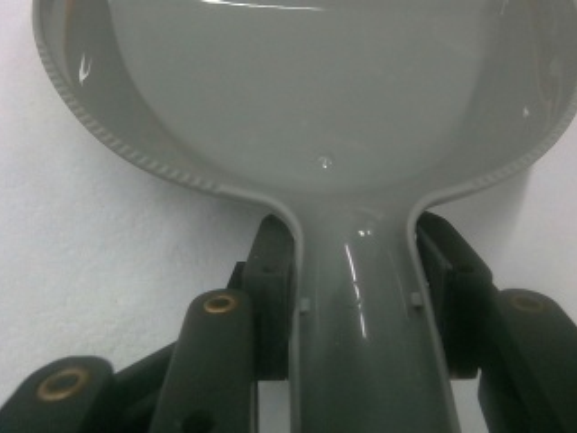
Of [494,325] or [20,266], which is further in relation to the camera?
[20,266]

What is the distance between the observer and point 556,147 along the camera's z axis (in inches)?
6.21

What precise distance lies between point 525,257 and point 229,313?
11.9 centimetres

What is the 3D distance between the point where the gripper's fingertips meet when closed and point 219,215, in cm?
4.6

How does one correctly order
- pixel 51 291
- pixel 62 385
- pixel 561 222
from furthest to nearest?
pixel 561 222 → pixel 51 291 → pixel 62 385

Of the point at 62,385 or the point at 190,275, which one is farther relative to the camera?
the point at 190,275

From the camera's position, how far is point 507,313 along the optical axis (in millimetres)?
63

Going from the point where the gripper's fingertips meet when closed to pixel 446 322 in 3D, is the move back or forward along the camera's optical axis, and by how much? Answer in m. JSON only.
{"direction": "back", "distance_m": 0.041}

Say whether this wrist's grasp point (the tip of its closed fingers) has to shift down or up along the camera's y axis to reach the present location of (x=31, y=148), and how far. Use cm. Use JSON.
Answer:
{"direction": "up", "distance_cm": 3.1}

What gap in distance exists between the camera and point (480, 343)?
0.226 feet

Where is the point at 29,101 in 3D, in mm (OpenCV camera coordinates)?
(-93, -41, 146)

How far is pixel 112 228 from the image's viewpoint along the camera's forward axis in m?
0.130

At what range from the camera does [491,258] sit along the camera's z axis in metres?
0.135

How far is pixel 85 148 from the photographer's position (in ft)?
0.461

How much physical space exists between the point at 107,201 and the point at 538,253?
15.3 centimetres

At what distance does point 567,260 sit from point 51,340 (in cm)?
17.3

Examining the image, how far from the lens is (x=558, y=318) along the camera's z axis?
0.061 meters

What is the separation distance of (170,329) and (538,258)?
129mm

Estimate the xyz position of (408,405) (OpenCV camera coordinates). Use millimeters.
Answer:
(20, 31, 63)

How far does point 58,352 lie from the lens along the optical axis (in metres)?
0.115

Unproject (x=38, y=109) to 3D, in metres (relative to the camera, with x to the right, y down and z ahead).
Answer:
(-0.089, -0.038, 0.145)

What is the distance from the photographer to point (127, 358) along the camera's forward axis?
11.5cm

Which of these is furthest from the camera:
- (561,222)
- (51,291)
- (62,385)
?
(561,222)

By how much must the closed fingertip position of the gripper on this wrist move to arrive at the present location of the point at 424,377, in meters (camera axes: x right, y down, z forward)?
(0.006, 0.020, -0.048)

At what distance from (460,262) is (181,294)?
8.5 cm

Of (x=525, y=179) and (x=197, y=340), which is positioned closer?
(x=197, y=340)
